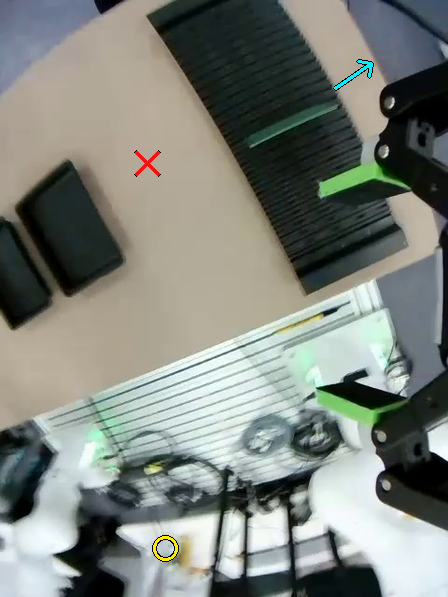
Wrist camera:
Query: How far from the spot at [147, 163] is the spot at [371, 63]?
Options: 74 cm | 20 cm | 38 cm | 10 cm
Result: 38 cm
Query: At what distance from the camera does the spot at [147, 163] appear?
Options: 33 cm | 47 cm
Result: 47 cm
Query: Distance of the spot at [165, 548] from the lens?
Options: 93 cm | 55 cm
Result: 93 cm
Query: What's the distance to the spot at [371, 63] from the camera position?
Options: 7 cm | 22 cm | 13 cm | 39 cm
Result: 39 cm
